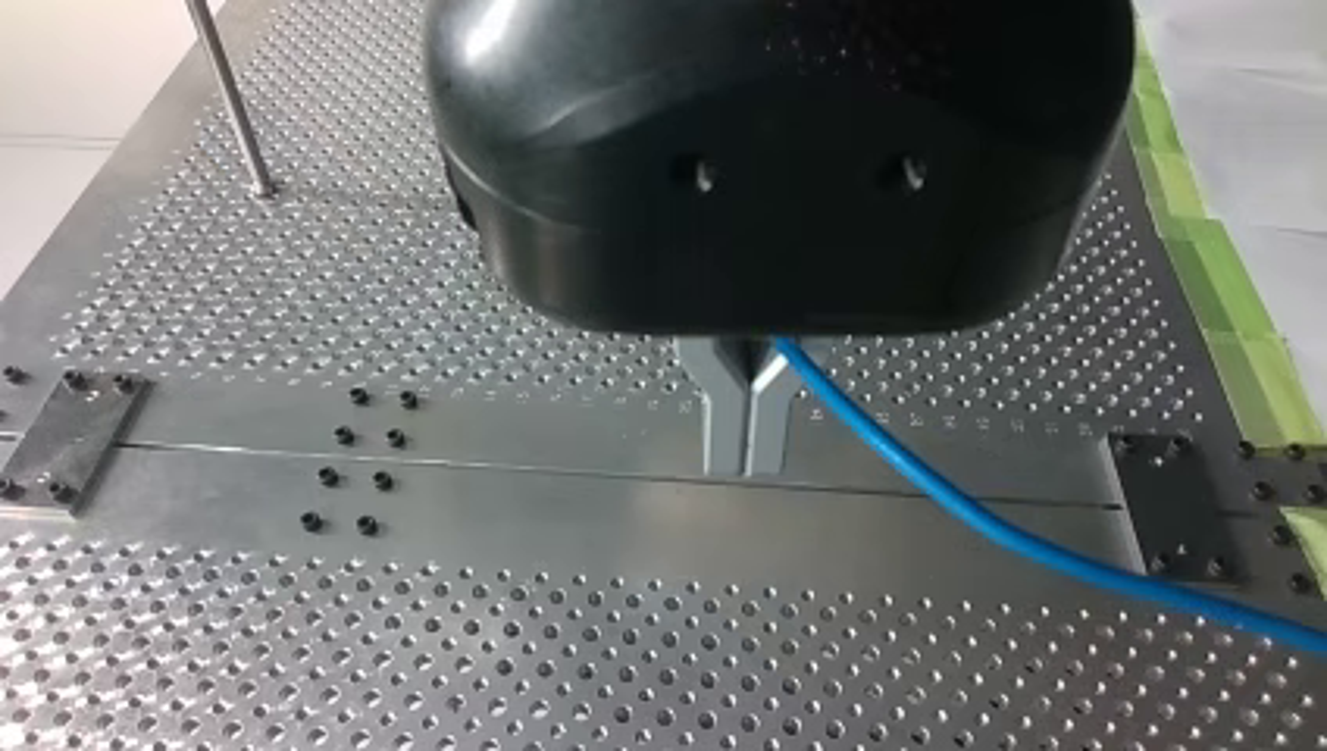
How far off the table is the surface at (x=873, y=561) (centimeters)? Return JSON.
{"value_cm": 0.0}
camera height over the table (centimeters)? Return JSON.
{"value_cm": 43.9}
